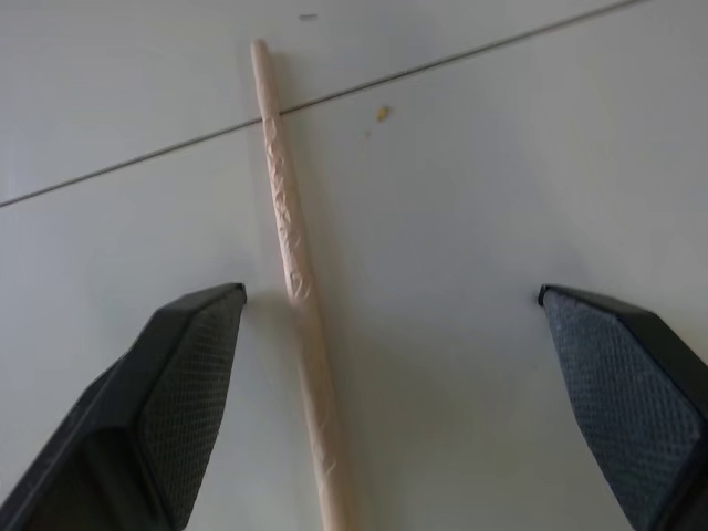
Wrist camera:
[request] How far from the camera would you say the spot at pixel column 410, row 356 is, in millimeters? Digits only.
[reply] 100
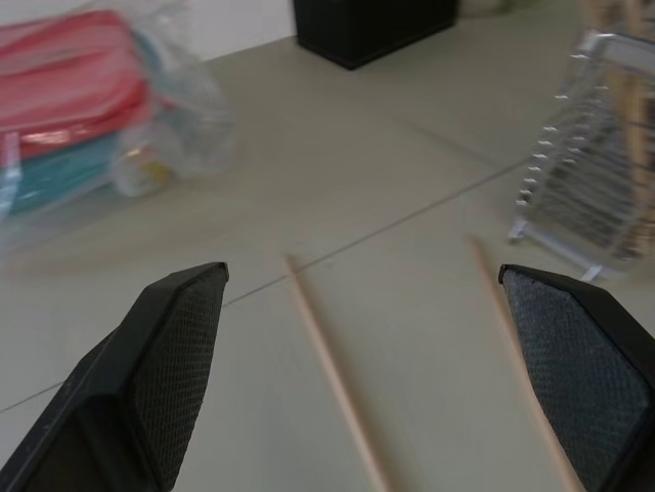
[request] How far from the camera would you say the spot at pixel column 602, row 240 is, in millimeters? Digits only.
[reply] 267
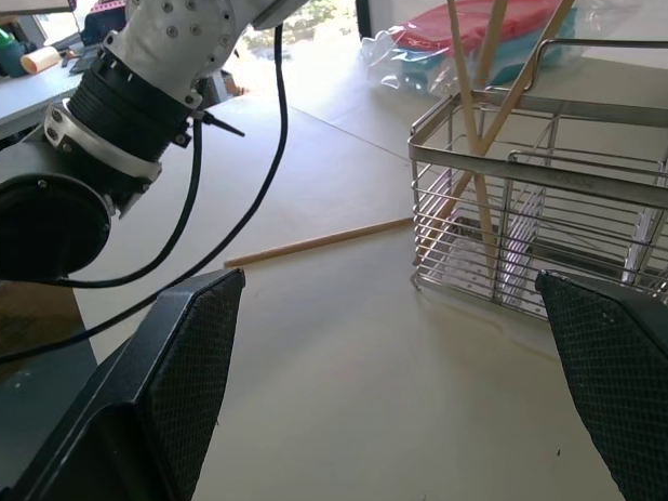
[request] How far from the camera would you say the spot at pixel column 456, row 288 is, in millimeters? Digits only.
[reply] 347
